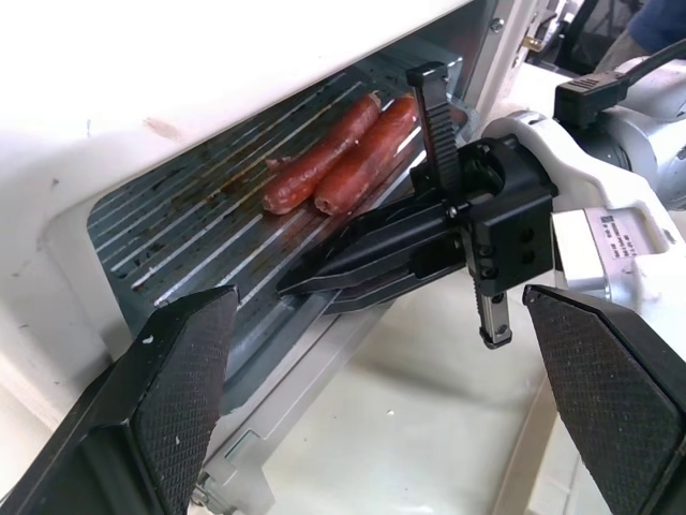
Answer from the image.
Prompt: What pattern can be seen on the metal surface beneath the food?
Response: The metal surface has a pattern of parallel raised ridges.

Prompt: Which is further off, the sausage tray located at (230, 241) or pixel (44, 101)?
Response: sausage tray located at (230, 241)

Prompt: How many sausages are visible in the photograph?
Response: Two sausages

Prompt: I'd like the distance from the camera to pixel (118, 88). (Unit: centimeters)
Response: 6.8

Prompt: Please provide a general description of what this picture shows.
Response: The picture shows a black gripper on a white robot arm reaching towards reddish-brown sausages on a ridged metal surface within a white housing, with dark gripper fingers at the lower edges of the view.

Prompt: Depth to pixel (351, 274), please. (Unit: centimeters)
Response: 16.2

